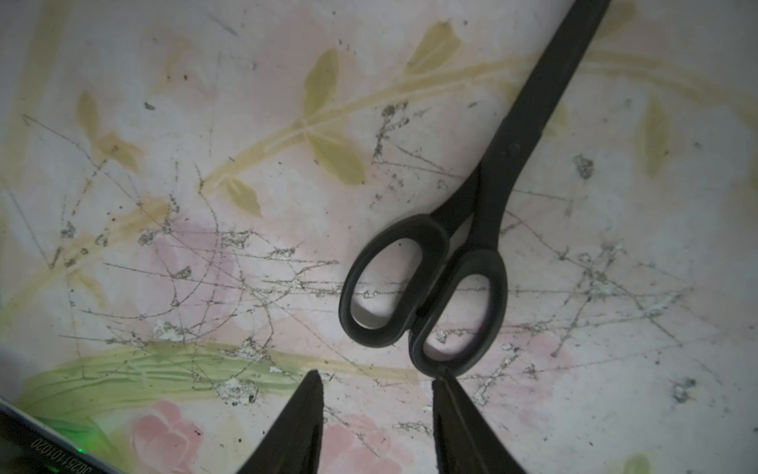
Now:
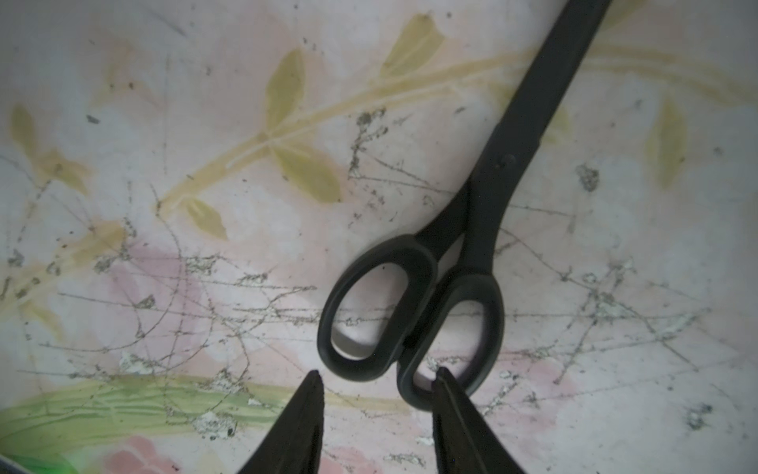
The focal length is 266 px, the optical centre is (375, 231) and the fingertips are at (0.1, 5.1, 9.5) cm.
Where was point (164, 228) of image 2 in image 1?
[204, 205]
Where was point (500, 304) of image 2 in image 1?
[504, 281]
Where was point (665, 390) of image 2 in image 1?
[652, 364]
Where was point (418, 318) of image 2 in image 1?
[429, 292]
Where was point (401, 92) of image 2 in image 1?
[421, 88]
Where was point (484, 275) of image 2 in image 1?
[490, 252]
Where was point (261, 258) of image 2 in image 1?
[290, 234]
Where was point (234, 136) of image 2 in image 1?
[273, 123]
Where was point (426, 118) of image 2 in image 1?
[443, 111]
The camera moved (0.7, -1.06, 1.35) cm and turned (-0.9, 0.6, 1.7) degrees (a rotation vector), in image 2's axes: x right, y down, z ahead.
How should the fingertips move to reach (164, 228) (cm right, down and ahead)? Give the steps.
Match in image 1: (204, 205)
Lens distortion: small
Without the rotation = (204, 205) rotated by (0.9, -0.6, -1.7) degrees = (199, 206)
Disparity in x = 199 - 164 = 35 px
Pixels from centre = 199 - 375 = -176 px
Depth = (focal length * move right - pixels from centre * move ahead) / disparity = (266 * 0.7 - (-176) * 1.35) / 35 = (186.2 - (-237.6)) / 35 = 423.8 / 35 = 12.1 cm
Right of the camera = (x - centre x) * depth / focal length = (164 - 375) * 12.1 / 266 = -9.6 cm
Down from the camera = (y - centre y) * depth / focal length = (228 - 231) * 12.1 / 266 = -0.1 cm
Offset = (right, down, depth) - fingertips = (-9.6, -0.1, 12.1) - (0.1, 5.1, 9.5) = (-9.7, -5.2, 2.6) cm
Between the fingers? no
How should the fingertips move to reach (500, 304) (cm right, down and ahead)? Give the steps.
Match in image 1: (504, 281)
Lens distortion: small
Without the rotation = (504, 281) rotated by (0.9, -0.6, -1.7) degrees = (502, 273)
Disparity in y = 273 - 304 = -31 px
Pixels from centre = 273 - 231 = 42 px
Depth = (focal length * move down - pixels from centre * move ahead) / disparity = (266 * (-1.06) - 42 * 1.35) / (-31) = (-281.96 - 56.7) / (-31) = -338.66 / (-31) = 10.9 cm
Right of the camera: about 5.1 cm
Down from the camera: about 2.8 cm
Offset = (right, down, depth) - fingertips = (5.1, 2.8, 10.9) - (0.1, 5.1, 9.5) = (5.0, -2.3, 1.4) cm
Between the fingers? no
